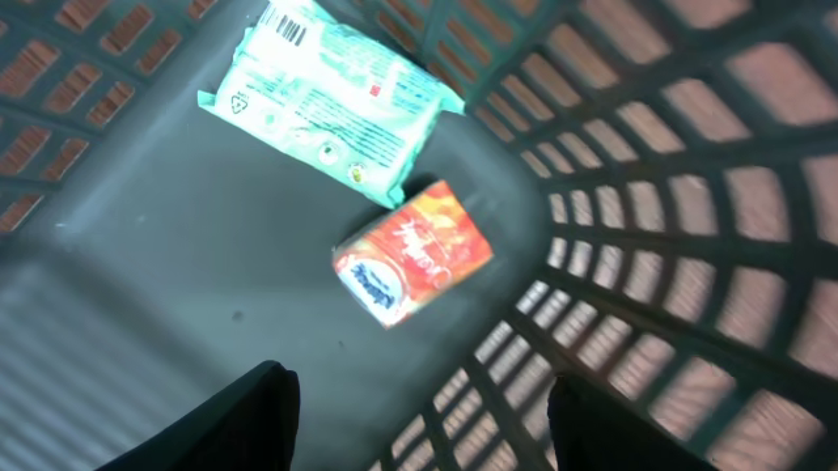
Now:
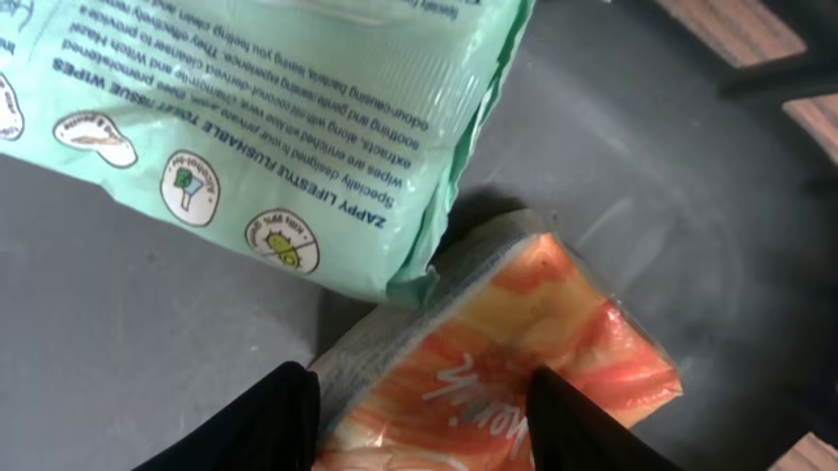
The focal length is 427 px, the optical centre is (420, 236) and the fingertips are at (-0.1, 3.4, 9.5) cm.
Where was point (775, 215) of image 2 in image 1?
[530, 199]
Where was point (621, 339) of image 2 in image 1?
[470, 227]
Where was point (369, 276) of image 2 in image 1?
[382, 185]
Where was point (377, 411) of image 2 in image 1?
[376, 236]
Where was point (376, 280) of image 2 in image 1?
[384, 187]
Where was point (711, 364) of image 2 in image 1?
[510, 261]
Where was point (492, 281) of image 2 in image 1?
[425, 193]
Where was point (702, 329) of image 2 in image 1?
[507, 245]
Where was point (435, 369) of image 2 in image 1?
[400, 222]
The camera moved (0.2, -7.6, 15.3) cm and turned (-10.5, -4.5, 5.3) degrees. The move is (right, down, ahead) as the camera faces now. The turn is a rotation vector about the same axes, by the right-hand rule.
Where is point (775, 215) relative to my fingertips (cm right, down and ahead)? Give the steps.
Match in image 1: (530, 199)
Lens distortion: small
Corrected for the turn = (530, 199) rotated by (10.5, 4.5, -5.3) degrees = (563, 104)
Disparity in x = 563 - 775 = -212 px
Pixels from centre = 563 - 420 = 143 px
Depth = (focal length × move right - pixels from centre × move ahead) / disparity = (427 × 0.2 - 143 × 15.3) / (-212) = (85.4 - 2187.9) / (-212) = -2102.5 / (-212) = 9.9 cm
Right of the camera ≈ 8.4 cm
Down from the camera ≈ -0.5 cm
From the fingertips = (right, down, depth) - fingertips = (8.4, -0.5, 9.9) - (-0.1, 3.4, 9.5) = (8.5, -3.9, 0.4) cm
Between the fingers? no
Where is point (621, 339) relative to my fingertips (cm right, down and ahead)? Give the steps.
Match in image 1: (470, 227)
Lens distortion: small
Corrected for the turn = (470, 227) rotated by (10.5, 4.5, -5.3) degrees = (501, 141)
Disparity in y = 141 - 339 = -198 px
Pixels from centre = 141 - 236 = -95 px
Depth = (focal length × move down - pixels from centre × move ahead) / disparity = (427 × (-7.6) - (-95) × 15.3) / (-198) = (-3245.2 - (-1453.5)) / (-198) = -1791.7 / (-198) = 9.0 cm
Right of the camera = (x - centre x) × depth / focal length = (621 - 420) × 9.0 / 427 = 4.2 cm
Down from the camera = (y - centre y) × depth / focal length = (339 - 236) × 9.0 / 427 = 2.2 cm
From the fingertips = (right, down, depth) - fingertips = (4.2, 2.2, 9.0) - (-0.1, 3.4, 9.5) = (4.3, -1.2, -0.5) cm
Between the fingers? maybe
